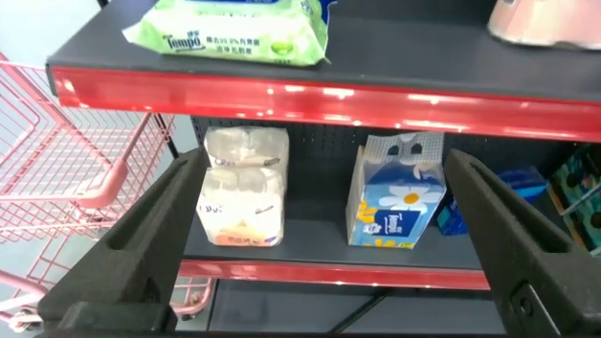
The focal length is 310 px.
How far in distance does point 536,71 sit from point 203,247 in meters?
0.606

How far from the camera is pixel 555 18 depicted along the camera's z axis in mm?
342

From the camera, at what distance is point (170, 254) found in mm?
93

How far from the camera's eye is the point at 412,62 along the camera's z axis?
335mm

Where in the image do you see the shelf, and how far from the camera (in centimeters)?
(378, 98), 30.7 centimeters

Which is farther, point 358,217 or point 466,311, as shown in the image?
point 466,311

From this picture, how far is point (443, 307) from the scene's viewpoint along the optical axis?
963 mm

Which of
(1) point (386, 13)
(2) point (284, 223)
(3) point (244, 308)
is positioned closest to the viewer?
(1) point (386, 13)

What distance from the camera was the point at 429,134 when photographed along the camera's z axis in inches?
19.74

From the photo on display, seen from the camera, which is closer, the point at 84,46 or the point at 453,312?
the point at 84,46

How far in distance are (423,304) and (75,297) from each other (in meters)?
1.074

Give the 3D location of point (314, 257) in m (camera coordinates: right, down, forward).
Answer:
(0.029, 0.177, 0.631)

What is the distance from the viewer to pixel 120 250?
8.2 centimetres

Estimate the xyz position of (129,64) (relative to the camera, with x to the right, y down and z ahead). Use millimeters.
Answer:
(-173, -106, 317)

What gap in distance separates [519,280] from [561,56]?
401mm

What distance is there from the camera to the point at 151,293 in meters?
0.082

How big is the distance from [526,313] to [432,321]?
1.013 m

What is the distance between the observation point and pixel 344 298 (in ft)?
3.193
